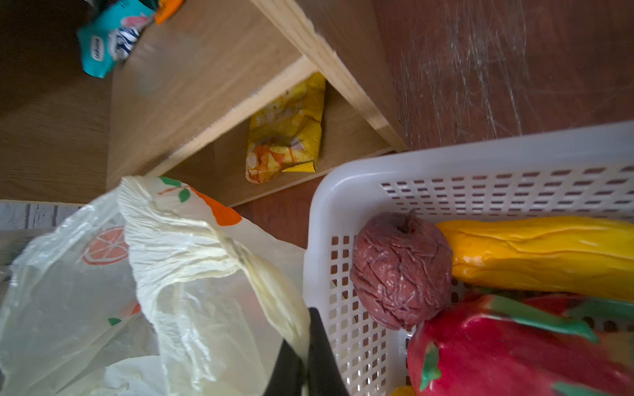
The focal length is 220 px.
From where the picture was taken, the spot at pixel (164, 347) is about 119 mm away.
From where the picture was taken, the spot at pixel (565, 320) is about 120 mm away.
Taking depth into account, the spot at pixel (164, 347) and the spot at pixel (565, 320) are 205 mm apart.
The depth at the spot at pixel (306, 278) is 172 mm.
The spot at pixel (59, 78) sits 243 mm from the camera.
Of the two, the spot at pixel (433, 307) and the spot at pixel (60, 56), the one nearest the camera is the spot at pixel (433, 307).
